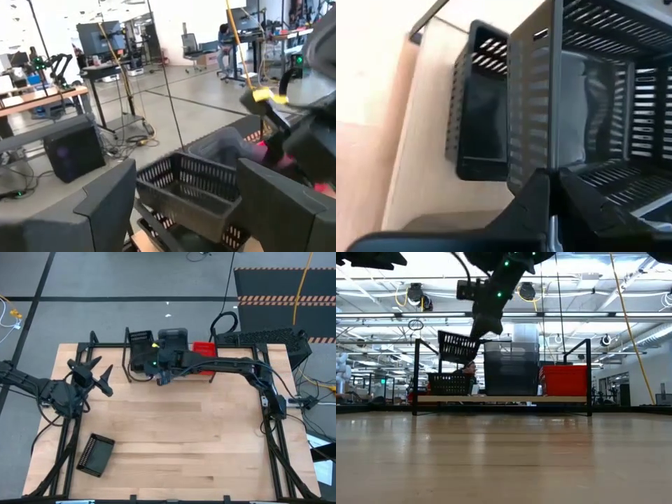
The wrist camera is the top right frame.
Operator: distance from the spot at pixel (539, 212) to the black basket near (480, 108)? A rough figure will do. Tell me briefly.
Robot: Approximately 18 centimeters.
Operator: How much farther from the viewer is the spot at pixel (499, 108) than the spot at pixel (537, 36)? A rough figure will do. Tell me briefly.
Robot: Roughly 12 centimeters.
Operator: Please verify whether the lens is less than 40 centimeters from the spot at pixel (351, 159). (yes/no)
Robot: yes
Operator: Given the black basket near (480, 108) and the spot at pixel (539, 212), return the one farther from the camera. Tell me briefly.
Robot: It would be the black basket near (480, 108).
Operator: Could you check if the spot at pixel (479, 155) is closer to the camera than 58 centimeters? (yes/no)
Robot: yes
Operator: Work out how far the spot at pixel (638, 92) is from the camera's viewpoint. A rough figure will do. Tell me briefly.
Robot: Somewhere near 24 centimeters.
Operator: How far apart are the spot at pixel (351, 159) and the spot at pixel (642, 69) in real space, point to point? A rough figure will do. Tell me briefly.
Robot: Just about 27 centimeters.
